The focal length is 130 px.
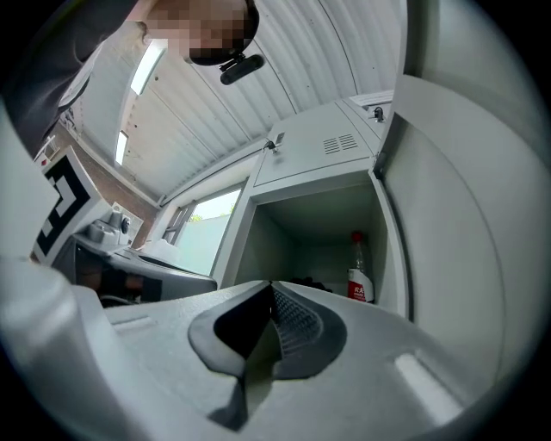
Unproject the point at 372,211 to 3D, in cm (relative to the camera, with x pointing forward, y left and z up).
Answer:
(27.4, -23.7, 1.9)

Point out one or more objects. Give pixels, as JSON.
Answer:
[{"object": "umbrella", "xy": [310, 285]}]

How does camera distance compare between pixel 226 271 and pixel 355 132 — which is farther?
pixel 355 132

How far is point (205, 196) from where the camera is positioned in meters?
2.50

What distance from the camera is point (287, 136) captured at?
1.235 feet

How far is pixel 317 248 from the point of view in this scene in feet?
1.70

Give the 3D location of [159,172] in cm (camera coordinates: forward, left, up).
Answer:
(235.3, 269.2, 109.1)

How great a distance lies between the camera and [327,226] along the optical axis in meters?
0.38

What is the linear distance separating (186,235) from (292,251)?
2297mm

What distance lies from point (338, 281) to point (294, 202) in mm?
331

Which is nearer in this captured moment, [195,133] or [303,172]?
[303,172]

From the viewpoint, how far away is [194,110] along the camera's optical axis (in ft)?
4.18

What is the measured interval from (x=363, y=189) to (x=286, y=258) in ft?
1.05

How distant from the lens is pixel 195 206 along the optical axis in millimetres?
2626

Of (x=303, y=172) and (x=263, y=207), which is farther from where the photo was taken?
(x=263, y=207)

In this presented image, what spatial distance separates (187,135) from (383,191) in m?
2.47

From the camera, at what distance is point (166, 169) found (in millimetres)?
2257

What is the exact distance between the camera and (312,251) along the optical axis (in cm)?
52.1
